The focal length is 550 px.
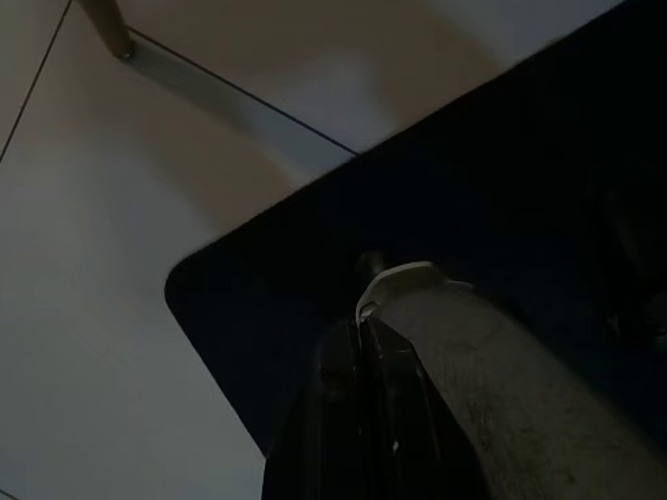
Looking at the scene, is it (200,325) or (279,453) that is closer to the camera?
(279,453)

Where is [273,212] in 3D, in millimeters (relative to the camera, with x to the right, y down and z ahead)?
(-64, -40, 584)

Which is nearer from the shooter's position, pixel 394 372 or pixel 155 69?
pixel 394 372

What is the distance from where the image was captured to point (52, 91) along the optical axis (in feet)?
1.813

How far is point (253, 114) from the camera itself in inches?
22.30

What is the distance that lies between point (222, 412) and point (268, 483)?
568mm

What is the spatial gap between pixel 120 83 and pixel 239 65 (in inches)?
4.85

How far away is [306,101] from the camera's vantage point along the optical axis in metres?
0.571

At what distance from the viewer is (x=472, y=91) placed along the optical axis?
0.588 meters

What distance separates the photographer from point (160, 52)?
1.812 ft

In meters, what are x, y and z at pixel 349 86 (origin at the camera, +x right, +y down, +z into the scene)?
(0.017, -0.170, 0.573)

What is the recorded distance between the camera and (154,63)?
0.553 meters

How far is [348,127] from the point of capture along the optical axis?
0.578 metres

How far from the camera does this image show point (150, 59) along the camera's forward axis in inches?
21.74

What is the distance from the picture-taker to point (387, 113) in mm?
578

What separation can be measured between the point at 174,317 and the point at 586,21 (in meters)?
0.542

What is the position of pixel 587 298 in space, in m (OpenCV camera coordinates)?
(0.280, 0.053, 0.603)

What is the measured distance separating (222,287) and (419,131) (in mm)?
271

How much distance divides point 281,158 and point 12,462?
458 mm

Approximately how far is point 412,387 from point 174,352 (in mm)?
557

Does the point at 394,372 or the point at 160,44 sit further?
the point at 160,44
